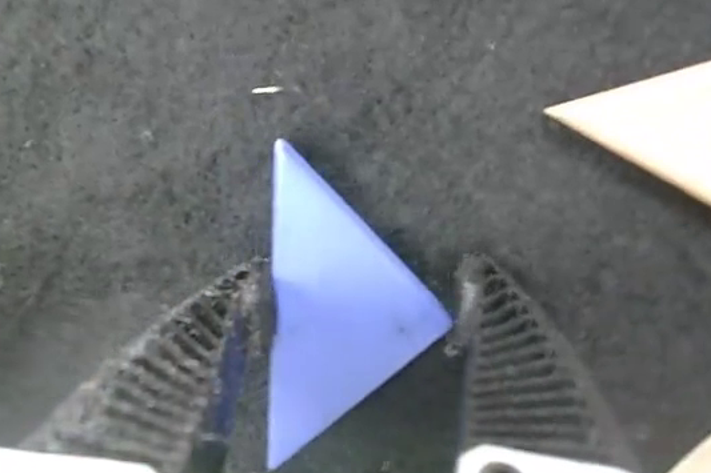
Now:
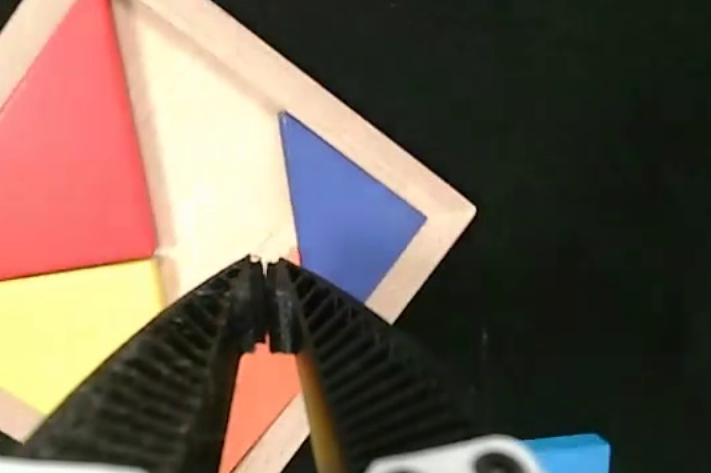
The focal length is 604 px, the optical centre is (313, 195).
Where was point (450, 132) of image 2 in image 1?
out of view
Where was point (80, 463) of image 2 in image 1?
on the gripper
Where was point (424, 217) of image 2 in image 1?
out of view
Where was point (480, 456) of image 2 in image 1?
on the gripper
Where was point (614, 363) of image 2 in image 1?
out of view
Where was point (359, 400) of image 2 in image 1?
on the gripper
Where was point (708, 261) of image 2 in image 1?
out of view
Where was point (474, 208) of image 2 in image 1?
out of view
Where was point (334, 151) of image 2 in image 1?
out of view
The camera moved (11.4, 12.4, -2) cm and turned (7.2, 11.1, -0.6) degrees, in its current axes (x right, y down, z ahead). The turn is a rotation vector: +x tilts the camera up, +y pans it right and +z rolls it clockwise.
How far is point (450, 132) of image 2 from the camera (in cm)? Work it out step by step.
Match in image 1: out of view, so can't triangulate
Estimated depth ≈ 16.7 cm
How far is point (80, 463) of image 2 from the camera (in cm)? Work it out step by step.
Match in image 1: it moves with the camera, so can't triangulate
Estimated depth ≈ 7.8 cm
